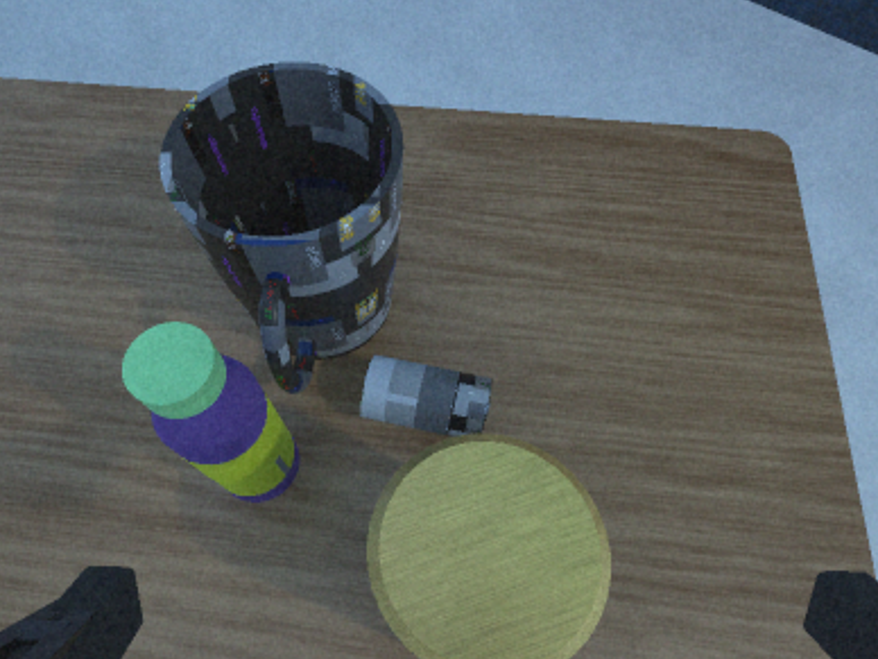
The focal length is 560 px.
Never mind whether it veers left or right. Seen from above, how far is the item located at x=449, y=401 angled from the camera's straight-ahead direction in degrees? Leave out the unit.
83
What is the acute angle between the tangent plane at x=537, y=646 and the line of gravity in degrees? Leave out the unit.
89
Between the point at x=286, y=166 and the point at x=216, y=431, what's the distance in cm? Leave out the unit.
15.8
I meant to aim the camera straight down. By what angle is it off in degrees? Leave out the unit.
29
